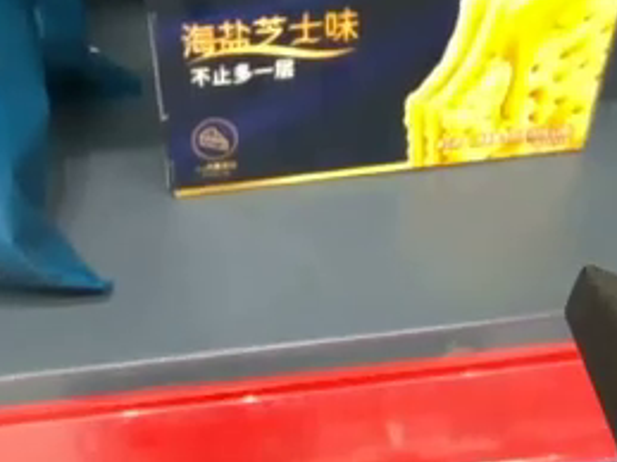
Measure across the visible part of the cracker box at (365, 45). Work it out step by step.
Actual size ≈ 16.4 cm
Edges: (153, 45), (611, 45)
Size in pixels = 611 - 153 = 458 px
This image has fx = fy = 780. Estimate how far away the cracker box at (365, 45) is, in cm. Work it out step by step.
Depth = focal length × actual size / size in pixels = 780 × 16.4 / 458 = 27.9 cm
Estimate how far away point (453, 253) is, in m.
0.271
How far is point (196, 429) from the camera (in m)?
0.243
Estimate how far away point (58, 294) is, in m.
0.272
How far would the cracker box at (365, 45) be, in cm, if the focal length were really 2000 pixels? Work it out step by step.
Depth = focal length × actual size / size in pixels = 2000 × 16.4 / 458 = 71.6 cm
